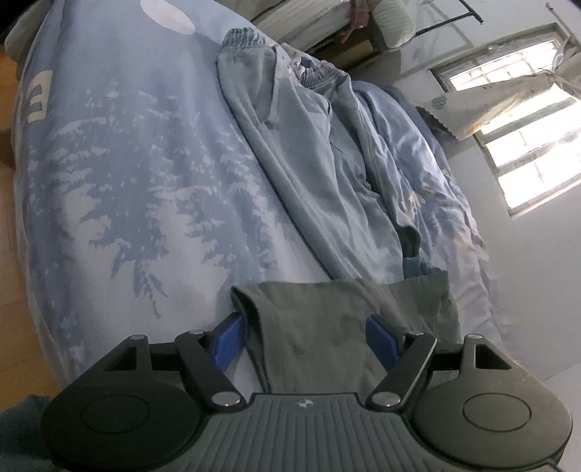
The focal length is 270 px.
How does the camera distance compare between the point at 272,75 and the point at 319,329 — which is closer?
the point at 319,329

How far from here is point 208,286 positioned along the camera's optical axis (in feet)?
0.457

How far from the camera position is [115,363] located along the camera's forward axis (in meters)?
0.068

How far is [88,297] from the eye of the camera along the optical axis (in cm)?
8.7

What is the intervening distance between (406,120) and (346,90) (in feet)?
1.979

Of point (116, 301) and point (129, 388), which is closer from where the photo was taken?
point (129, 388)

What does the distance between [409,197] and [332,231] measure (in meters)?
0.630

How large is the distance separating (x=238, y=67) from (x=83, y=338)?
0.281 m

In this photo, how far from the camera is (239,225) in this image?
17.8 cm

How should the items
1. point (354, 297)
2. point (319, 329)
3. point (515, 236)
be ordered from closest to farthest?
point (319, 329), point (354, 297), point (515, 236)

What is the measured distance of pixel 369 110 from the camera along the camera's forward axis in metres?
0.881

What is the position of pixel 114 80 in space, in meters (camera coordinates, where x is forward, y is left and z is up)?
(0.120, 0.127, 0.116)

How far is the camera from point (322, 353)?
0.624 feet

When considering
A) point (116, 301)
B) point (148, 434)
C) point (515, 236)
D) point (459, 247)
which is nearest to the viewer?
point (148, 434)

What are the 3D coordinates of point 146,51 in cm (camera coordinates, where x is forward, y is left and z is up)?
(15.0, 13.3, 17.1)

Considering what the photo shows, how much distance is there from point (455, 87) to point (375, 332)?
1628 millimetres

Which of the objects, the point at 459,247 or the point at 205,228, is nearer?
the point at 205,228

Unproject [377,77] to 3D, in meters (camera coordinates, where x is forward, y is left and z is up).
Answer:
(1.229, -0.404, 0.969)

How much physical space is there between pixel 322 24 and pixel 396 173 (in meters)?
0.677

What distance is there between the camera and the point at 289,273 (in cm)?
20.1

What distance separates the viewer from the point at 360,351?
0.230m

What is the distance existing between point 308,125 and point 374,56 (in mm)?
1222

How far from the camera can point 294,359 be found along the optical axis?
0.154m
